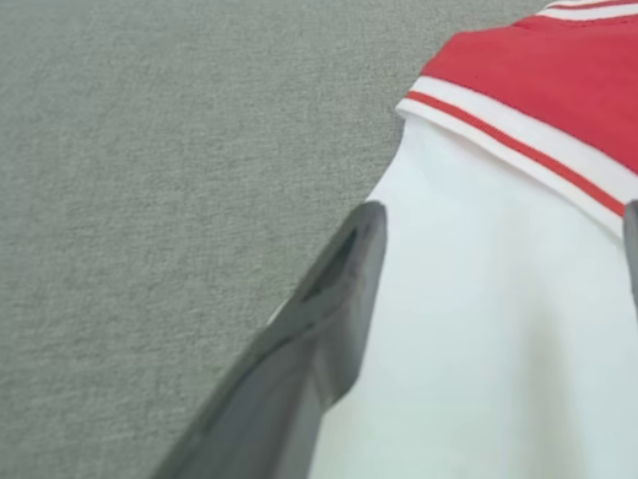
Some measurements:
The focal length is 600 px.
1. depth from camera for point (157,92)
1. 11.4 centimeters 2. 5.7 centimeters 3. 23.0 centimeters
3
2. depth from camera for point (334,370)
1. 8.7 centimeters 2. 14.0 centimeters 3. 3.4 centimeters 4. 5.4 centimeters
1
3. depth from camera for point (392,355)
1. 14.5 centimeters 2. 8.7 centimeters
1
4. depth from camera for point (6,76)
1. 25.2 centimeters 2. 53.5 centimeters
1
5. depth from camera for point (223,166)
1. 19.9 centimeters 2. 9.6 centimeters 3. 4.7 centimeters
1
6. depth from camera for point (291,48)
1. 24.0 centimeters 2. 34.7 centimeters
1
